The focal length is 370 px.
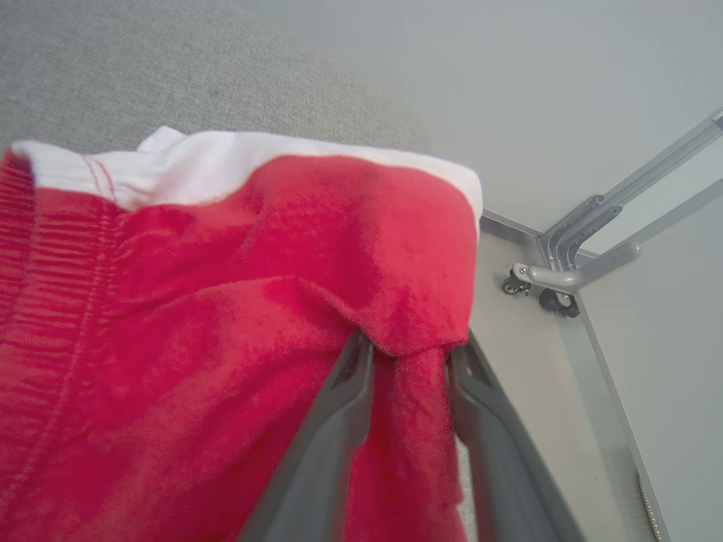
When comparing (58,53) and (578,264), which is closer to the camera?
(58,53)

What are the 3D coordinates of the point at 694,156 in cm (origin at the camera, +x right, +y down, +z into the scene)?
(66.8, -23.5, 68.1)

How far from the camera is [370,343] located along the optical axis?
0.304 feet

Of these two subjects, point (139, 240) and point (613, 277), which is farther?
point (613, 277)

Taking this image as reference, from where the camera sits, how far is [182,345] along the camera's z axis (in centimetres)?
10.4

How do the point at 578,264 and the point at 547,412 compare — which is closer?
the point at 547,412

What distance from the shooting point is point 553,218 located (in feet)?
2.787

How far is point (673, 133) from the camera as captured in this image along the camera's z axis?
654 mm

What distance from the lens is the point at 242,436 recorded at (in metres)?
0.095

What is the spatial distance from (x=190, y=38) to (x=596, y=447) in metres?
0.882

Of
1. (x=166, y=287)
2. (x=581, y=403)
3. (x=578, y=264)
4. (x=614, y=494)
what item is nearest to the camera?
(x=166, y=287)

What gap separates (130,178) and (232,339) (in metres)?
0.068

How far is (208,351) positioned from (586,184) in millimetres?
866

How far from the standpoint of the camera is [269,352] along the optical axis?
0.323ft

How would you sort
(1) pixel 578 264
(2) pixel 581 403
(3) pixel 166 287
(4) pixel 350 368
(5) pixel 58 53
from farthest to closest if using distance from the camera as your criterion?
1. (1) pixel 578 264
2. (2) pixel 581 403
3. (5) pixel 58 53
4. (3) pixel 166 287
5. (4) pixel 350 368

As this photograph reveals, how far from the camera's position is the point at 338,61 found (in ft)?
1.038

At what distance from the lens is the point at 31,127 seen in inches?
6.08

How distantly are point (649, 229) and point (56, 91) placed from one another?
86.7 cm

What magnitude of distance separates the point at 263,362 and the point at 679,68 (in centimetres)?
79.2

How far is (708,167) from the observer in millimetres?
657

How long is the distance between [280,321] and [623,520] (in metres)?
0.856

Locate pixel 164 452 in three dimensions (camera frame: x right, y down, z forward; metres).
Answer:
(-0.048, 0.045, 0.093)

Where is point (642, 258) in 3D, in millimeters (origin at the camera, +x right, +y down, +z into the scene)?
(558, -27, 683)
